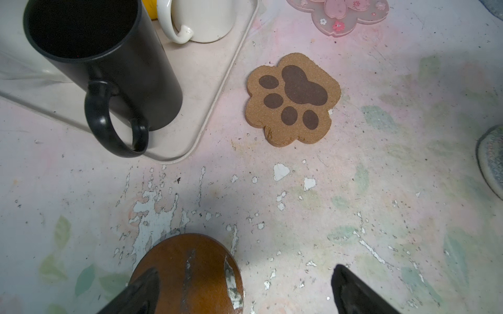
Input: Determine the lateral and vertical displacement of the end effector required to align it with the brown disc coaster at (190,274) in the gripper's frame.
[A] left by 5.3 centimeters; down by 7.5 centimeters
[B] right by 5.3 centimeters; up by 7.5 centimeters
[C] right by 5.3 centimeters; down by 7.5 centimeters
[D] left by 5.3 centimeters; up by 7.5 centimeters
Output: [A]
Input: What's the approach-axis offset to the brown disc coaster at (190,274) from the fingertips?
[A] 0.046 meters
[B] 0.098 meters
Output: [A]
